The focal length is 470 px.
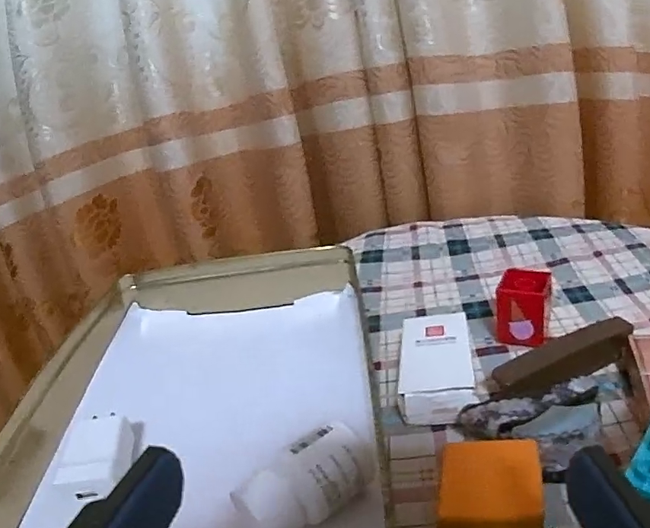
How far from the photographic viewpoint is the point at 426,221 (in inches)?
21.25

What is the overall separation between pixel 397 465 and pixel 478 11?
464mm

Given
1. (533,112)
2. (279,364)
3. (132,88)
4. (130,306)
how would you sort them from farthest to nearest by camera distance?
(132,88) > (533,112) > (130,306) > (279,364)

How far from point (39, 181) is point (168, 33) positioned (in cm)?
27.1

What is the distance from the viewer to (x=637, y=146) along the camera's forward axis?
466 millimetres

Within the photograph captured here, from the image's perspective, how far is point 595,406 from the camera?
0.169m

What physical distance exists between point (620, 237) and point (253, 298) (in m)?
0.338

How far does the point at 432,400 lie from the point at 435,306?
0.445 feet

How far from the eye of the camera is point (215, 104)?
57.8cm

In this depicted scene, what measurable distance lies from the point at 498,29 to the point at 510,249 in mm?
252

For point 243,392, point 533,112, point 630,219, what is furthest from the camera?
point 630,219

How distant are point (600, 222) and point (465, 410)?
31.6cm

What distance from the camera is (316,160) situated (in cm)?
54.8

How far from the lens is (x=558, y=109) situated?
43.4 centimetres

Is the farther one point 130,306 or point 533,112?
point 533,112

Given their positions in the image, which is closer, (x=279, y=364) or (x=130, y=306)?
(x=279, y=364)

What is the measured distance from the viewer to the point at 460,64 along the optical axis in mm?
461

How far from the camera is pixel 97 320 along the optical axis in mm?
321

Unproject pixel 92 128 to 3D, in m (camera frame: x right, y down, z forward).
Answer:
(-0.330, -0.197, 0.584)

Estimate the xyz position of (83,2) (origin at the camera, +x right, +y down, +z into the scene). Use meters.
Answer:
(-0.349, -0.379, 0.523)

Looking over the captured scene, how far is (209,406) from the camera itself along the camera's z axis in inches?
10.58

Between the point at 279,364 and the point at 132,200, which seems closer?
the point at 279,364

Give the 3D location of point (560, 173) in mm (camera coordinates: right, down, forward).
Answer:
(256, -106, 462)
